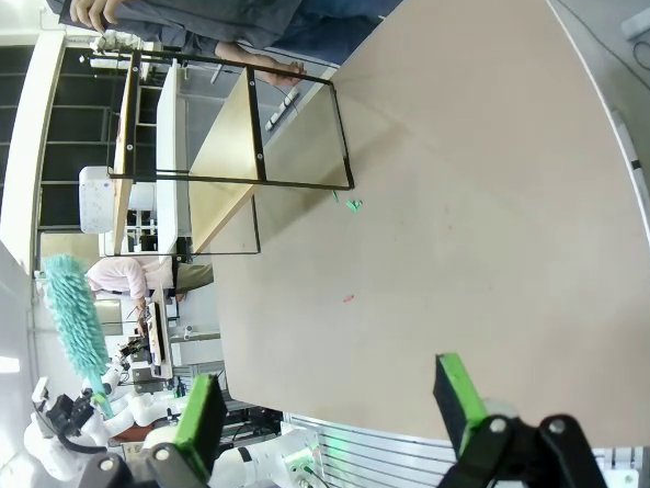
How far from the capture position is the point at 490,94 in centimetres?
39.1

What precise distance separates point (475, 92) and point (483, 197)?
0.12 metres

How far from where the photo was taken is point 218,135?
680mm

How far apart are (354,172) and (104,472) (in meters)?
0.57

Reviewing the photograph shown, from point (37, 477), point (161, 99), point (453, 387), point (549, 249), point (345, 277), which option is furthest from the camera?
point (37, 477)

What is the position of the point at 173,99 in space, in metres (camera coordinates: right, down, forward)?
(-0.870, -0.841, 2.056)

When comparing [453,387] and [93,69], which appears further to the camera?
[93,69]

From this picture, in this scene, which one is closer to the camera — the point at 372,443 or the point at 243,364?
the point at 372,443

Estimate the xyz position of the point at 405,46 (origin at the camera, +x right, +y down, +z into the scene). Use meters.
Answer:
(0.113, -0.278, 0.499)

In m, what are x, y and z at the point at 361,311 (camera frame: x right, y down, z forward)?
(0.056, 0.105, 0.601)

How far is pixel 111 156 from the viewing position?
608.5 centimetres

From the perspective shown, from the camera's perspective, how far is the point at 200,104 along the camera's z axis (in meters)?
2.45

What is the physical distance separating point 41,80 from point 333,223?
24.876ft

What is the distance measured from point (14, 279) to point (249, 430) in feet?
13.08

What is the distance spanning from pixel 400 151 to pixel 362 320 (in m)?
0.26

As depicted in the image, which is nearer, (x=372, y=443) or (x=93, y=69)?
(x=372, y=443)

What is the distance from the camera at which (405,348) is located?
1.706 ft

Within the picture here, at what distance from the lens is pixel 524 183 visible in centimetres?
36.5

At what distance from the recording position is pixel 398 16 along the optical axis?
1.658ft

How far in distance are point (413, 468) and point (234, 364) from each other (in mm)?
644

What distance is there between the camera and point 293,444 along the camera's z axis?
3.290ft

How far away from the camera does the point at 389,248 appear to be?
0.55 metres

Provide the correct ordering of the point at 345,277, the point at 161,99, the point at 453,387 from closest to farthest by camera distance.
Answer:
the point at 453,387
the point at 345,277
the point at 161,99
